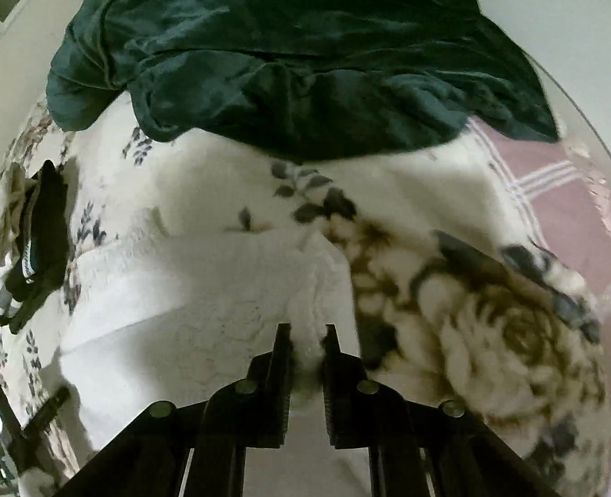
Query: What's the z-distance of the floral bedspread at pixel (x=490, y=315) from the camera in mm? Roughly is fine.
Result: 198
Query: How far is the white garment at pixel (x=181, y=311) from where the picture was taken in mm? Roughly is fine.
Result: 226
Query: How far does the camera sit from the dark green blanket at pixel (x=299, y=52) in mm? Roughly is fine.
Result: 257
Query: How much more distant from the viewpoint is point (x=393, y=128) than point (x=432, y=322) in mm? Roughly is fine.
Result: 38
Query: Which of point (x=501, y=135) and point (x=533, y=313) is at the greater distance from the camera?
Result: point (x=501, y=135)
Query: Quick one: depth of point (x=344, y=95) in mm? Roughly is fine.
Result: 255
Query: How far is point (x=284, y=217) from me, looking through this camera in mm? Roughly is fine.
Result: 258
